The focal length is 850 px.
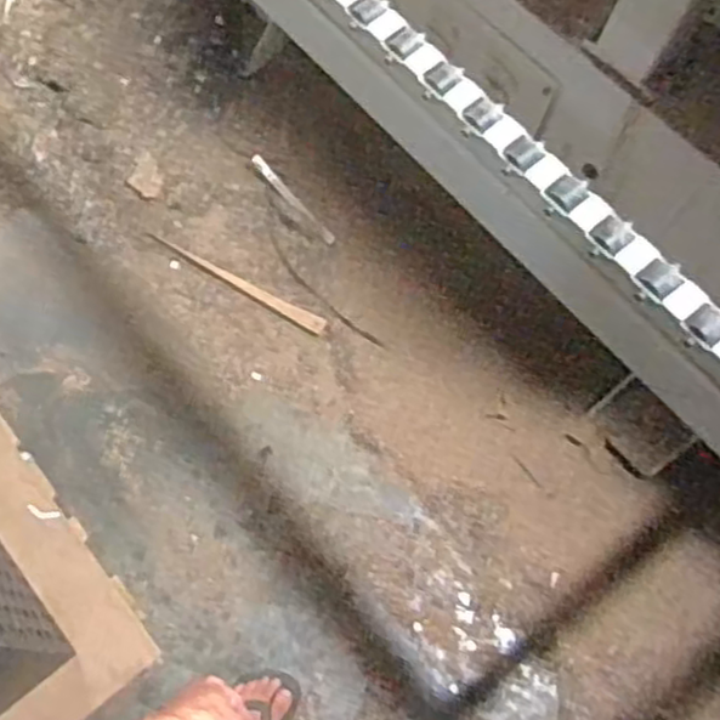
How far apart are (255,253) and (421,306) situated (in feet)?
1.136

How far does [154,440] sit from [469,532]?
605 millimetres

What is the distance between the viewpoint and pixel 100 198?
5.683ft

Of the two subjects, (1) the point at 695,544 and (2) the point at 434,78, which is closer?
(2) the point at 434,78

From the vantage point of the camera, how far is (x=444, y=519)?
1.576m

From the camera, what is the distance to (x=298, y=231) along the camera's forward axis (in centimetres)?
169.2

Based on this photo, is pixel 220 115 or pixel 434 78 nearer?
pixel 434 78

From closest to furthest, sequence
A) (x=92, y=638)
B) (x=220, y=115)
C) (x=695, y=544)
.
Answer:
(x=92, y=638) < (x=695, y=544) < (x=220, y=115)

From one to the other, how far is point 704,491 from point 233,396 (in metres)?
0.860

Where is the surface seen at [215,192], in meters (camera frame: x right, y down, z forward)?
(-0.305, -0.347, 1.742)

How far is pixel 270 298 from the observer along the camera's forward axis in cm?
168.5

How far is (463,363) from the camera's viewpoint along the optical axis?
1677 millimetres

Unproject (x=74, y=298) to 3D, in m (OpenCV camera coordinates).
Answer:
(-0.584, -0.126, 1.665)

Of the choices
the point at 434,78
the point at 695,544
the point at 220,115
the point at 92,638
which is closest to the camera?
the point at 434,78

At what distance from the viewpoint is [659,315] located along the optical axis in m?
0.709

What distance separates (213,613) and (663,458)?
33.13 inches

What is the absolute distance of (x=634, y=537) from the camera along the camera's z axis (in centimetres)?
161.0

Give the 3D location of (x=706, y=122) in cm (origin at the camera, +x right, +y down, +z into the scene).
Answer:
(44.9, -31.5, 122.2)

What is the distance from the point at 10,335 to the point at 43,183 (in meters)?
0.346

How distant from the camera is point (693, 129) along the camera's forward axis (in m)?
1.234

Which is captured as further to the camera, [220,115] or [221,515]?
[220,115]

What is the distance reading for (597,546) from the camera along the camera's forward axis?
1.595 m

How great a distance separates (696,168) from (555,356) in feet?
1.636
